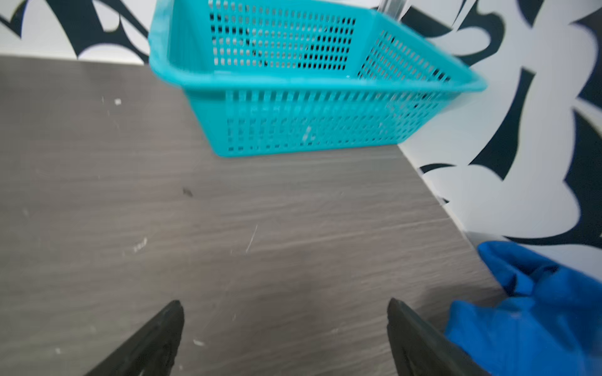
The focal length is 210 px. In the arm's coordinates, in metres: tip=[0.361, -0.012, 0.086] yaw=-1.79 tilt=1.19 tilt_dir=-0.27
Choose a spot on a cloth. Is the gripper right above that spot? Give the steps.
Cloth: at (538, 334)
Going straight down, the gripper lands at: (278, 339)
Error right in the picture ≈ 0.182 m
Error up in the picture ≈ 0.004 m
Picture right, in the arm's axes = (cos(yaw), sin(yaw)) = (cos(-1.79), sin(-1.79)) = (-0.217, -0.976)
Picture up, in the arm's axes = (-sin(yaw), cos(yaw)) = (0.976, -0.217)
Move = error right × picture right + error up × picture up = 0.182 × (-0.217, -0.976) + 0.004 × (0.976, -0.217) = (-0.036, -0.178) m
New position = tip + move = (0.361, -0.012) + (-0.036, -0.178) = (0.325, -0.190) m
Length of the move = √((-0.036)² + (-0.178)²) = 0.182 m
Lined up (within 0.02 m)? 0.182 ≥ 0.02, so no
